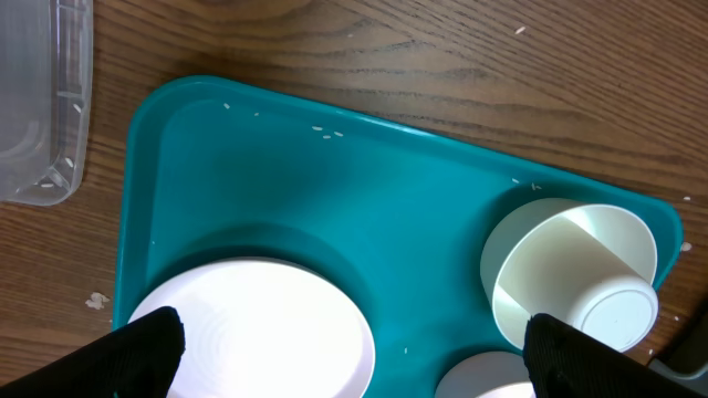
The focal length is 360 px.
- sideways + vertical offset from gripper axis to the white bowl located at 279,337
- 2.4 in to the left / 6.0 in down
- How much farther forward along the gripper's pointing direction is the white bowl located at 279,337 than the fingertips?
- 5.4 in
